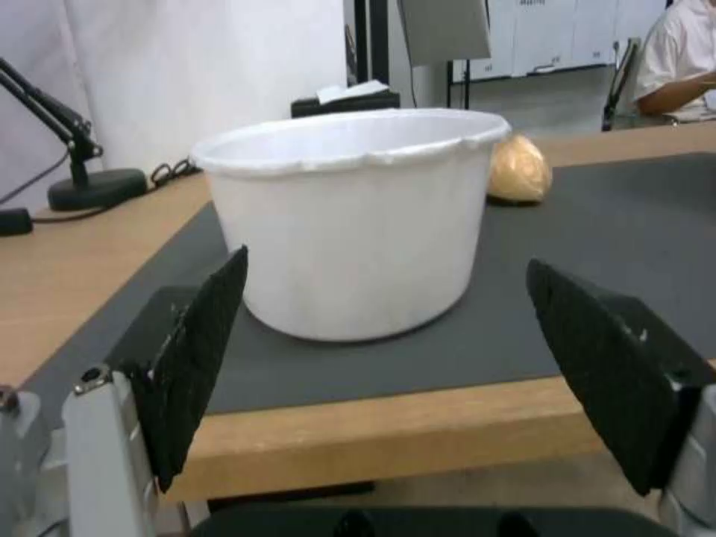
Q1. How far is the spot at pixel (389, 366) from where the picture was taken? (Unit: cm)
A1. 21.9cm

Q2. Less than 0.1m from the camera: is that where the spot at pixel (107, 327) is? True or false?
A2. false

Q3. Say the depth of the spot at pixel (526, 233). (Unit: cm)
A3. 36.0cm

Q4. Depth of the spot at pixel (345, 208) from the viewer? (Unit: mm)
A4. 193mm

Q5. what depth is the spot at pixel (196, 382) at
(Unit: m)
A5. 0.095m

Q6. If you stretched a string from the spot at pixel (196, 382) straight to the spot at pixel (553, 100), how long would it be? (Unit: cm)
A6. 340.3cm

